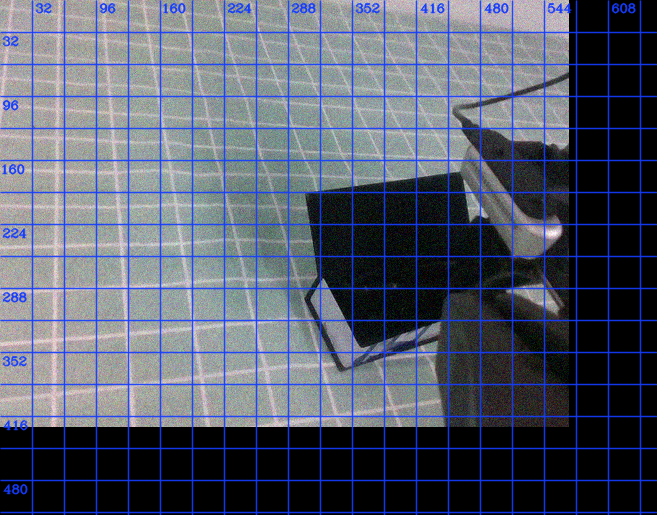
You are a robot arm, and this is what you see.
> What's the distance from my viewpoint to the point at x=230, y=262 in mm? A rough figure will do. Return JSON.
{"result_mm": 456}
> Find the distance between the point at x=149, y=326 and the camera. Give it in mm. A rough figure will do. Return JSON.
{"result_mm": 400}
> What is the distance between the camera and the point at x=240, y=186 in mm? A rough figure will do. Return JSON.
{"result_mm": 517}
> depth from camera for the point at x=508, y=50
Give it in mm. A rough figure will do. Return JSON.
{"result_mm": 872}
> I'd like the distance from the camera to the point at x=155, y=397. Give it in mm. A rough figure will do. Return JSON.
{"result_mm": 369}
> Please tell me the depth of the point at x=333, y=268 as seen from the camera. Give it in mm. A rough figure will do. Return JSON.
{"result_mm": 408}
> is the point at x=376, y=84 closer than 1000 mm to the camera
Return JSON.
{"result": true}
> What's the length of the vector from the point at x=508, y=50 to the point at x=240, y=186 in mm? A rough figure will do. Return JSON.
{"result_mm": 589}
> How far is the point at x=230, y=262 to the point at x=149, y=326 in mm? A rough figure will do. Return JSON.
{"result_mm": 89}
